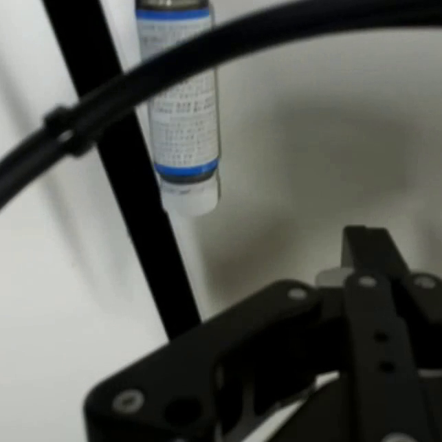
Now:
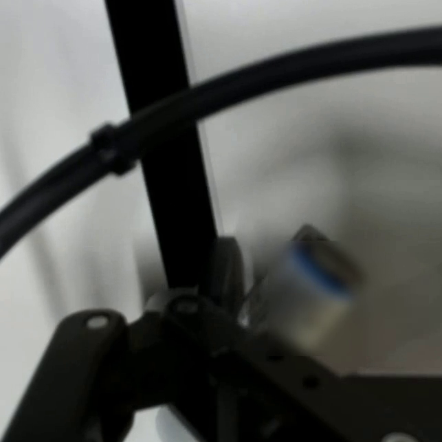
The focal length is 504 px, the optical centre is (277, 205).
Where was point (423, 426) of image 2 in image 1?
on the gripper
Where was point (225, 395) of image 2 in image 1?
on the gripper
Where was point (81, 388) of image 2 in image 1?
on the gripper
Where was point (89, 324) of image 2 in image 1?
on the gripper
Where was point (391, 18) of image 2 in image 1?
out of view
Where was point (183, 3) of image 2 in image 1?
out of view
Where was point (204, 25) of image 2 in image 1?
out of view
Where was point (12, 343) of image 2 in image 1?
out of view
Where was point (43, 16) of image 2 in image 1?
out of view
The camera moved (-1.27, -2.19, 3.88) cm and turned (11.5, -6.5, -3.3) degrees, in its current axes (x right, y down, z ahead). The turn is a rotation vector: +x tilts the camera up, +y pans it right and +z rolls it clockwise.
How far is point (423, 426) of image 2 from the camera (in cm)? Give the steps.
Match in image 1: it moves with the camera, so can't triangulate
Depth: about 8.2 cm
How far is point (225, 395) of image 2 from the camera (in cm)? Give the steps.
Match in image 1: it moves with the camera, so can't triangulate
Depth: about 9.6 cm
